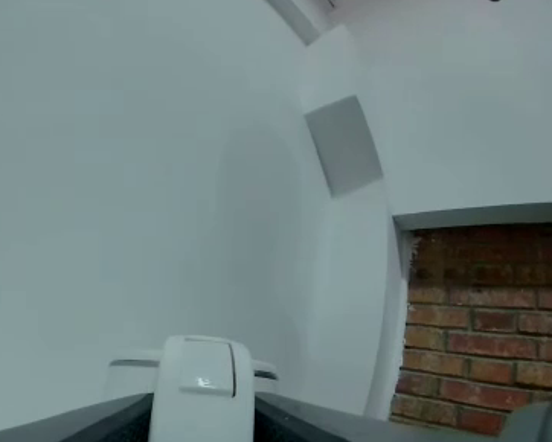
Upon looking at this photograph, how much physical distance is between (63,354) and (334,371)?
468 mm

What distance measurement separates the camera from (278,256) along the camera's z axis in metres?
0.415

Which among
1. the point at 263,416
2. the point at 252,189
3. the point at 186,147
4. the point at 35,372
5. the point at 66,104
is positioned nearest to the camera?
the point at 263,416

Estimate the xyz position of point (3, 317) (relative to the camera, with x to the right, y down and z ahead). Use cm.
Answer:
(-21.2, 6.5, 8.7)

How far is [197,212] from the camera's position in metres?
0.285

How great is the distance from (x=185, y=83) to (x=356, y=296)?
491 millimetres

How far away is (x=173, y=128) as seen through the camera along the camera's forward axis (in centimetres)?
27.9

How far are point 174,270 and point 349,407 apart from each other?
0.414 metres

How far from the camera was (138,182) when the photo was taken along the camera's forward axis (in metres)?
0.224

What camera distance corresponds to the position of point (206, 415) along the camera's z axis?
0.059 metres

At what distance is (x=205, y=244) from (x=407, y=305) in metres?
0.553

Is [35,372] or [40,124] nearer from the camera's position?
[35,372]

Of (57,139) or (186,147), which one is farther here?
(186,147)

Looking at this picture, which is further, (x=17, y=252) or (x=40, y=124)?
(x=40, y=124)

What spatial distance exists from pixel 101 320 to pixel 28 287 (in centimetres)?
7.6

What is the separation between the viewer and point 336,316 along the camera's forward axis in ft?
1.567

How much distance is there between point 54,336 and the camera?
0.118 metres

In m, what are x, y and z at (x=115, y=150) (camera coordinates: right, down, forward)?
(-0.162, -0.086, 0.209)

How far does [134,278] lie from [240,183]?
0.219 meters

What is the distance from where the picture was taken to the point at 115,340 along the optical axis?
0.164 m

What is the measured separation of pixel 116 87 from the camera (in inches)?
8.81

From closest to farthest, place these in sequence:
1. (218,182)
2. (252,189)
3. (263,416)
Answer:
(263,416)
(218,182)
(252,189)

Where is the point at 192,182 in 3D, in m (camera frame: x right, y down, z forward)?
(-0.103, -0.053, 0.288)
